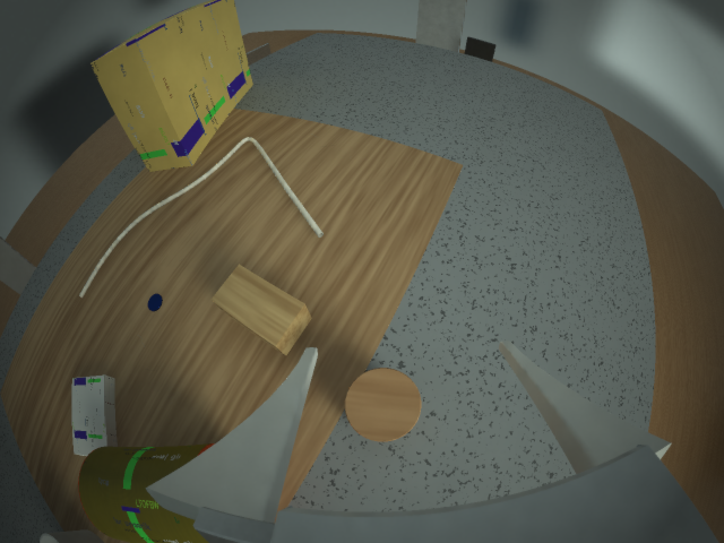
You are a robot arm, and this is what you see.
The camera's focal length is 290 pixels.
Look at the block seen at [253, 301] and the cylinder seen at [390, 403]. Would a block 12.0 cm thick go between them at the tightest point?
no

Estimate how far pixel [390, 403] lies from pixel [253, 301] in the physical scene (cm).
11.7 cm

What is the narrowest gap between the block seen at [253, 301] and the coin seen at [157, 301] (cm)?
7.4 cm

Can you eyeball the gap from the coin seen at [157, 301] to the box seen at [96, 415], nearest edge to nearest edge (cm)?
7.7 cm

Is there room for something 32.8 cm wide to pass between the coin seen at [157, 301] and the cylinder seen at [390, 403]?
no

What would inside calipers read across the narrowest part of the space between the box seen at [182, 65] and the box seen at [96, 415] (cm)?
27.6 cm

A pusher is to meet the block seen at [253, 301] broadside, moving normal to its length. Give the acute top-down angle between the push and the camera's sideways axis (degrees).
59 degrees

